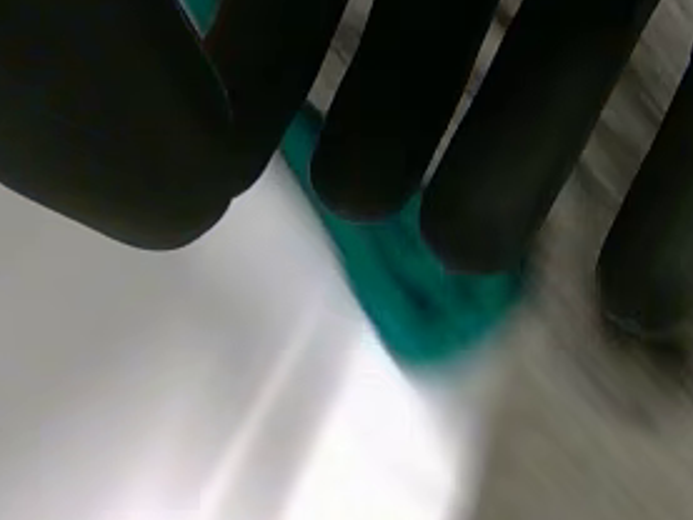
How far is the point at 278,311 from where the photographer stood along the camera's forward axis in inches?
8.80

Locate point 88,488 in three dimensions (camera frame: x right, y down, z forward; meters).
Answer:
(-0.043, 0.038, 0.162)

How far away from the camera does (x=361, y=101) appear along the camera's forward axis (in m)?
0.13

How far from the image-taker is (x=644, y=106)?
0.19m

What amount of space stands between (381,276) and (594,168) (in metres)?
0.06

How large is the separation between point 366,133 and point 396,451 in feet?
0.41

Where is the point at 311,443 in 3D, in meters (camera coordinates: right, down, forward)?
(-0.008, 0.040, 0.213)

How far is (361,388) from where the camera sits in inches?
9.32

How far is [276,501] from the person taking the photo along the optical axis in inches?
7.74

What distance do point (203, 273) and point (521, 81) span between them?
0.10 m

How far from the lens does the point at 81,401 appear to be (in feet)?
0.55

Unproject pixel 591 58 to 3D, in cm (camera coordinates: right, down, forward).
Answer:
(3.1, -2.6, 12.7)

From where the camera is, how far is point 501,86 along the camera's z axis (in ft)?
0.42

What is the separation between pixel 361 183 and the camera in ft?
0.43

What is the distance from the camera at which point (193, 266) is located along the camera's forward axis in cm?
20.7
